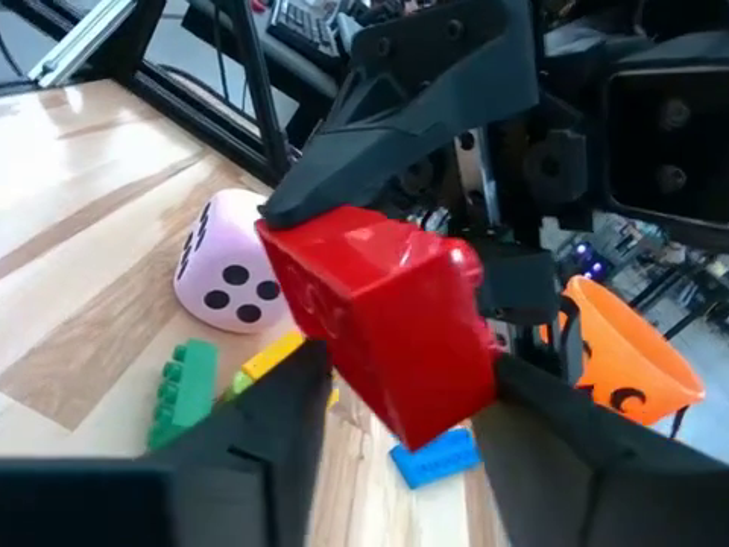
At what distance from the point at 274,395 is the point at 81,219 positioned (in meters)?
0.349

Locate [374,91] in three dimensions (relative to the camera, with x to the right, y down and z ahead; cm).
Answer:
(0.3, -5.4, 14.7)

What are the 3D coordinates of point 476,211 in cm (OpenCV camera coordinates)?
(3.9, -2.2, 17.5)

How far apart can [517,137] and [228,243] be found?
218mm

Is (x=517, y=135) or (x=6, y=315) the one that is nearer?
(x=517, y=135)

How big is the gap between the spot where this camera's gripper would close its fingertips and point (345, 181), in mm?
43

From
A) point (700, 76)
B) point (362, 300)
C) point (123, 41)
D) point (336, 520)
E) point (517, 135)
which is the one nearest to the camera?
point (362, 300)

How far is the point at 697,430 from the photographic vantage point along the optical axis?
349.3 centimetres

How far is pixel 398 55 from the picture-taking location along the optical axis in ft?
0.488

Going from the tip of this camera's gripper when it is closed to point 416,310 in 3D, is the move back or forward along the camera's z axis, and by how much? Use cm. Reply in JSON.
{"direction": "back", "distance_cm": 3.0}

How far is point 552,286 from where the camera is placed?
157 millimetres

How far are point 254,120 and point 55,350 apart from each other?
19.86 inches

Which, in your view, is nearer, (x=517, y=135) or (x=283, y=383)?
(x=283, y=383)

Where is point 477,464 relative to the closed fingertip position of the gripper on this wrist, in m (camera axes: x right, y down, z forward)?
(0.090, 0.145, 0.318)

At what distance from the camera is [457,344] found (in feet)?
0.270

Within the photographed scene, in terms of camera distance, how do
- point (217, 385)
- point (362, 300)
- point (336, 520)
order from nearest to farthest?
point (362, 300)
point (336, 520)
point (217, 385)

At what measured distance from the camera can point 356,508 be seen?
1.033 ft

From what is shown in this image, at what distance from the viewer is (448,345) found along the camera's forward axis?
0.269 ft

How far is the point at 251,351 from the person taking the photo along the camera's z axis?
0.365 metres

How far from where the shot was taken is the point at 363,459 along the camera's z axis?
351mm

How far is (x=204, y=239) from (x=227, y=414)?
0.911 feet

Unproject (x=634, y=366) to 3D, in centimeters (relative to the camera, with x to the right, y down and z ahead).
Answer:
(26.2, 9.1, 48.5)

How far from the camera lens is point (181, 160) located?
51.8cm

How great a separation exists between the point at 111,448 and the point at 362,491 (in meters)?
0.162

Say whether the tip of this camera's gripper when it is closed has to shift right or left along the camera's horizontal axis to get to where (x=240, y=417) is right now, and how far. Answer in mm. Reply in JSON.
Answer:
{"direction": "left", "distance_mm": 25}

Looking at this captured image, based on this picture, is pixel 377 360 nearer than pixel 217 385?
Yes

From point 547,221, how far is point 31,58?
532 millimetres
